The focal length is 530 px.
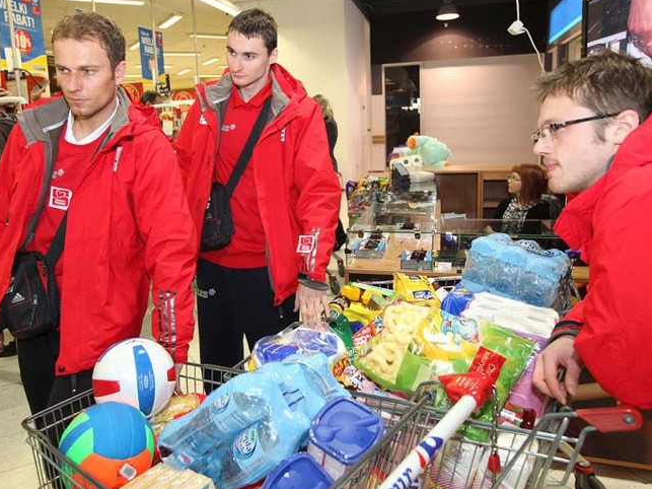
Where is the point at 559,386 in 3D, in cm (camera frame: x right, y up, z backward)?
(60, -36, -135)

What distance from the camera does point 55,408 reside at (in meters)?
1.22

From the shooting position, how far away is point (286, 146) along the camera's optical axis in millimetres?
2231

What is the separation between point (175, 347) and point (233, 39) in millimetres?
1255

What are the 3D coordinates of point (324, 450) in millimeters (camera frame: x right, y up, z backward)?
(-2, -385, -996)

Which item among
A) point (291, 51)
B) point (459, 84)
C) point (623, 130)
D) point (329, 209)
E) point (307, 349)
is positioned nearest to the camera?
point (623, 130)

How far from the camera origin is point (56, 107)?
1782 mm

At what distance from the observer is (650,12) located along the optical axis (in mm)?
2795

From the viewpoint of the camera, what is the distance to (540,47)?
11.0m

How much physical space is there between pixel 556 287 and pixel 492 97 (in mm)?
10650

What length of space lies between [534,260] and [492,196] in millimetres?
5018

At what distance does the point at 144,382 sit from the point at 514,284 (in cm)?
138

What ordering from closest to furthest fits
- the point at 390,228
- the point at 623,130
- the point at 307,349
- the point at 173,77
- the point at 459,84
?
the point at 623,130, the point at 307,349, the point at 390,228, the point at 459,84, the point at 173,77

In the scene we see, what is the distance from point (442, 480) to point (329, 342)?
1.69 feet

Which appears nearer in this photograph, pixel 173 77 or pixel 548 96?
pixel 548 96

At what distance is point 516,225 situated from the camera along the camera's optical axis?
127 inches

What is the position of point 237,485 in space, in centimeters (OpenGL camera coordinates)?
(-17, -48, -106)

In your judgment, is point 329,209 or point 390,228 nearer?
point 329,209

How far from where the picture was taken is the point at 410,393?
4.85 ft

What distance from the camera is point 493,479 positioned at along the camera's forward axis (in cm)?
122

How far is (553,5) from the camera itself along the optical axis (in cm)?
920

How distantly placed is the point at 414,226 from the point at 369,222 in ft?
1.07

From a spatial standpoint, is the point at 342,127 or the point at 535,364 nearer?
the point at 535,364
